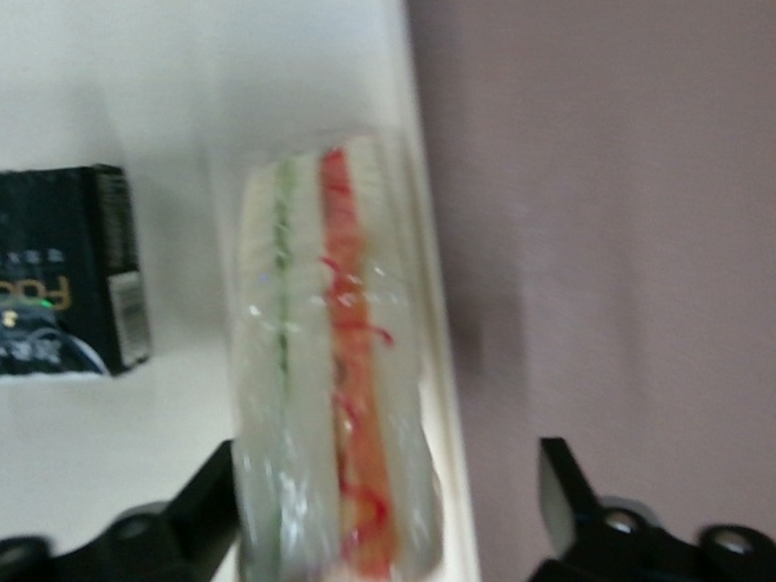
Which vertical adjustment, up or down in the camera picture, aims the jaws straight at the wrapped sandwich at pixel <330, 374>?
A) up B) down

A) up

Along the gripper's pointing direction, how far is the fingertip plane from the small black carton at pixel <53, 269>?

0.025 meters

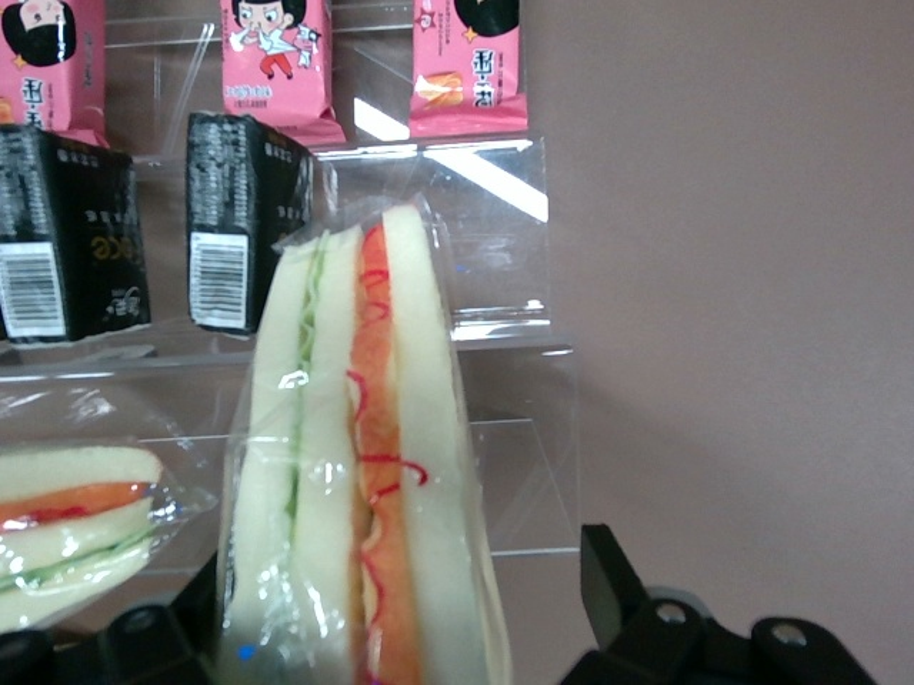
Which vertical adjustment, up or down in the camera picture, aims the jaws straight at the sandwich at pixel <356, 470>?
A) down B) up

B) up

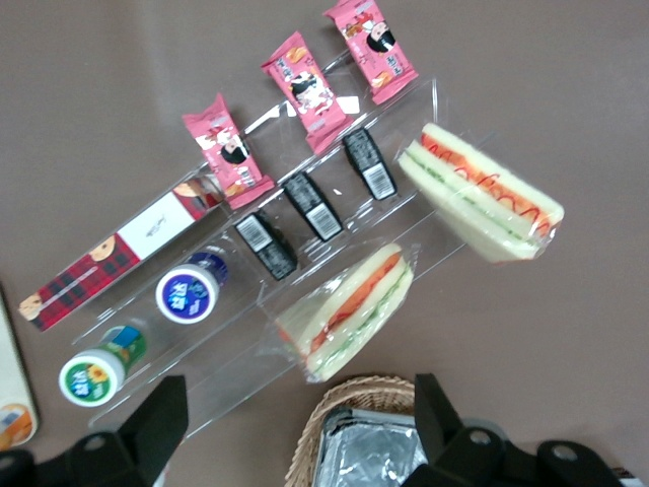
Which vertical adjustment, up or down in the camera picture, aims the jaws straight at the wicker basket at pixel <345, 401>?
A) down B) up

A) down

